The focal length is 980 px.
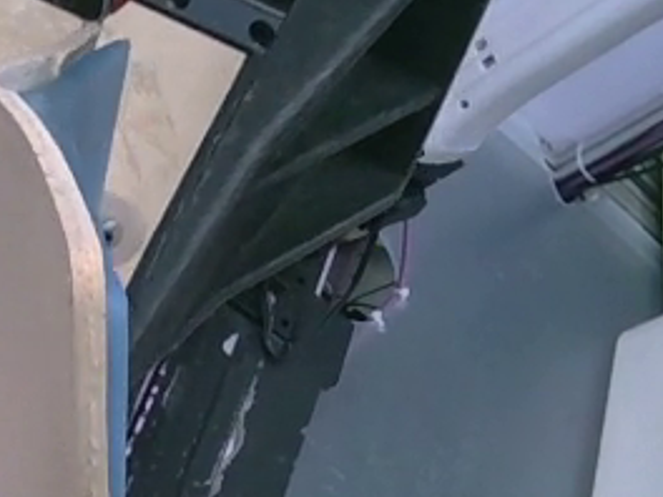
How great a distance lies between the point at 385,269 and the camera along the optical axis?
772 mm

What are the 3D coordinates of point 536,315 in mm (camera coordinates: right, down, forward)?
(174, 60, 889)

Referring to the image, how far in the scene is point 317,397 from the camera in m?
0.684

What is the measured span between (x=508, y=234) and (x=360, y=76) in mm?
751

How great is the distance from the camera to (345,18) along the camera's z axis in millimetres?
144

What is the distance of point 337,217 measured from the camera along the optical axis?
189 mm

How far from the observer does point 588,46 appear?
1.835ft

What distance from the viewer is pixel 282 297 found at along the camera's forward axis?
698 millimetres

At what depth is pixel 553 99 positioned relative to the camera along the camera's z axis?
0.979 meters

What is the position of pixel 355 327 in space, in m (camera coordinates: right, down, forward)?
(0.016, 0.059, 0.738)

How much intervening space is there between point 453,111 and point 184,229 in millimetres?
478

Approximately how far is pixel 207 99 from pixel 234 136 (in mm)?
613

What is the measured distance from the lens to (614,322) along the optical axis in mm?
963

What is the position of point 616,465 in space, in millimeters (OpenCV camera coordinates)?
(231, 180, 833)

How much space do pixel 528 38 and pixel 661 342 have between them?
419 mm

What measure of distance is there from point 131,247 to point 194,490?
16.6 cm

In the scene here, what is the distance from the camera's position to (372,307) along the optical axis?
755 mm
